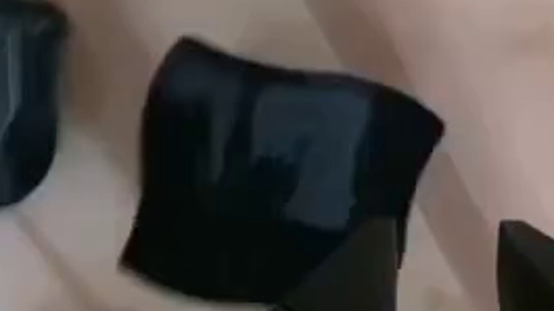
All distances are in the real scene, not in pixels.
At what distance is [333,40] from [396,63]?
0.023 meters

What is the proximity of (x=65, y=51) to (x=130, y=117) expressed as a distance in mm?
38

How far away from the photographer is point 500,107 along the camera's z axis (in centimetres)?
23.5

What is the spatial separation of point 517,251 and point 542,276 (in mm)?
11

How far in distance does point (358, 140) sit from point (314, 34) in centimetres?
4.1

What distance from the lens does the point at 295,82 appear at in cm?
21.6

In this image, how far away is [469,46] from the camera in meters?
0.227

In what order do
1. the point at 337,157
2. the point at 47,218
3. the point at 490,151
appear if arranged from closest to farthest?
the point at 337,157 < the point at 490,151 < the point at 47,218

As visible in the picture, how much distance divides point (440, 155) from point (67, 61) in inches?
5.28

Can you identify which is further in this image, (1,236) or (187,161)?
(1,236)

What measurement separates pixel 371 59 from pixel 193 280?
0.098m

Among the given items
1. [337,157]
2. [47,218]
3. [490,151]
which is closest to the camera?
[337,157]

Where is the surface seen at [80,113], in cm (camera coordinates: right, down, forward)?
(-6.7, -1.5, 25.1)

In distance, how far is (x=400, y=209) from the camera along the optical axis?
0.743ft

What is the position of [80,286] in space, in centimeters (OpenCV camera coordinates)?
(-7.5, 5.1, 28.1)

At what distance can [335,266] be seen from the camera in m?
0.085

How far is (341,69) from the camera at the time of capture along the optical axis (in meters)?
0.235

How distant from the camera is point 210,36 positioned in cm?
23.5

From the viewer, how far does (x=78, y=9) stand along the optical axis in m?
0.236

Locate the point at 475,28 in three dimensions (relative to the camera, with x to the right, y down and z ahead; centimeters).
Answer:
(6.8, -4.4, 22.5)

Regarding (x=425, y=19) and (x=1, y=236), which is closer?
(x=425, y=19)

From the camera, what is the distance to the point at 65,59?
0.796 feet
